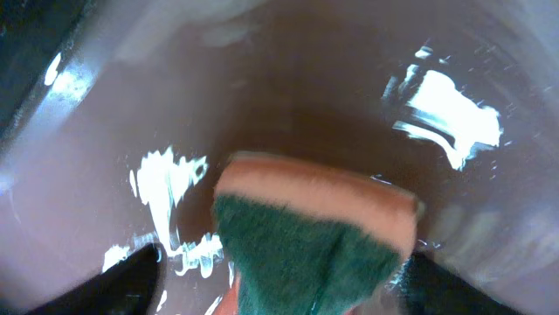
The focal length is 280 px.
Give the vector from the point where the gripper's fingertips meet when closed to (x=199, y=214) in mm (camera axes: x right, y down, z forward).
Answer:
(-29, -13, 8)

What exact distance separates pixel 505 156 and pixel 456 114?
0.75 inches

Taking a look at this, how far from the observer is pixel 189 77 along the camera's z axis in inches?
3.39

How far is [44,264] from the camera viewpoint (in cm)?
12.6

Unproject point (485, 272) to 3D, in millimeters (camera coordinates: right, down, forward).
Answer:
(67, 38, 93)

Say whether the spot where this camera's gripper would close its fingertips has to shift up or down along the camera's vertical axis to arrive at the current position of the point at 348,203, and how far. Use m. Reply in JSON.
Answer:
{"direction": "up", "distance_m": 0.022}

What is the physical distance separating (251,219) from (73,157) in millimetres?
74

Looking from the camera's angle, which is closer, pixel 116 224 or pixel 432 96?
pixel 432 96

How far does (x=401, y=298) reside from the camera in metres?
0.100

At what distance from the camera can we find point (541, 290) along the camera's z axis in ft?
0.299

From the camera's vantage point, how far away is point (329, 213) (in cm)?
7.3

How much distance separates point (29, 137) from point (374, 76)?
12.1 cm

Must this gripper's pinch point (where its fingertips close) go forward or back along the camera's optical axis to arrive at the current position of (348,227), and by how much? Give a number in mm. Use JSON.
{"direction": "back", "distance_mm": 23}

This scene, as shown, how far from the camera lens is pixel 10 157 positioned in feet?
0.350

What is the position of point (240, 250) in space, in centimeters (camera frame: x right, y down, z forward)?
(-1.2, 2.7, 8.2)

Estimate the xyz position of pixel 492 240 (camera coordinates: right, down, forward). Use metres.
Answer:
(0.067, 0.026, 0.089)

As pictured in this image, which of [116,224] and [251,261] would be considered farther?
[116,224]

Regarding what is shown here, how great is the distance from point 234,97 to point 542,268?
0.110 meters

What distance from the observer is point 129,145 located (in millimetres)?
98

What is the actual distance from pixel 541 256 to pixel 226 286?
0.108 m

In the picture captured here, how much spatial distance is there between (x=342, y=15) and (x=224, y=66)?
0.117ft

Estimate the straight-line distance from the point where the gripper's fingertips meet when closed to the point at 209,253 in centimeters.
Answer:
3.0

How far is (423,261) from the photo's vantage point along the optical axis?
0.273ft

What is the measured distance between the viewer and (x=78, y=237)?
0.117 metres

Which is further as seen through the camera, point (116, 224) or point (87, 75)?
point (116, 224)
